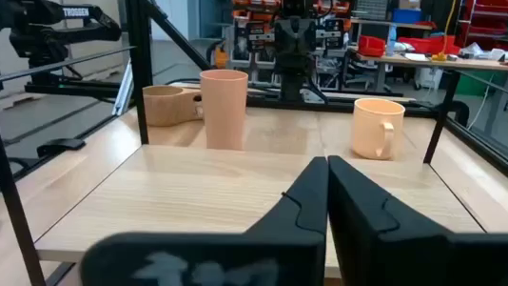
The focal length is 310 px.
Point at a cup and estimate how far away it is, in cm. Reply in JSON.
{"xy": [377, 136], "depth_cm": 49.9}
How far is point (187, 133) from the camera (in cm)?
58.3
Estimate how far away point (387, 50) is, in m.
2.397
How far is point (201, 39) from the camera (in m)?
4.817
